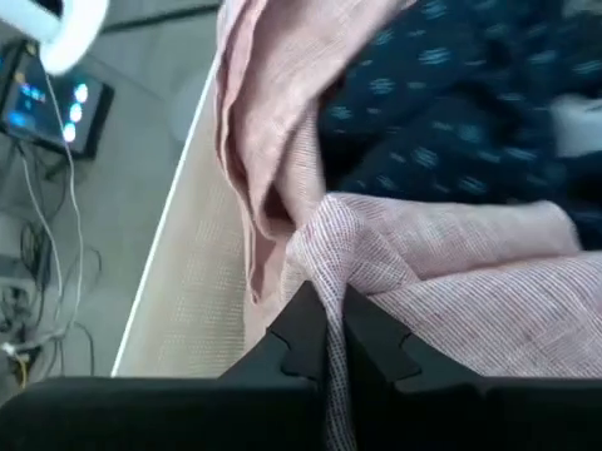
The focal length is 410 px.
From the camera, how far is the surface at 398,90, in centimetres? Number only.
12.5

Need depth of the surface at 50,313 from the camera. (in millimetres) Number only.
2079

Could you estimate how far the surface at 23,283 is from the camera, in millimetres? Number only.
2297

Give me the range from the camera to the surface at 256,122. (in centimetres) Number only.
14.5

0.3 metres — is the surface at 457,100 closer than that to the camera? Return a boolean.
True

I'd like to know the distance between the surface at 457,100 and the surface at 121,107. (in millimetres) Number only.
2387

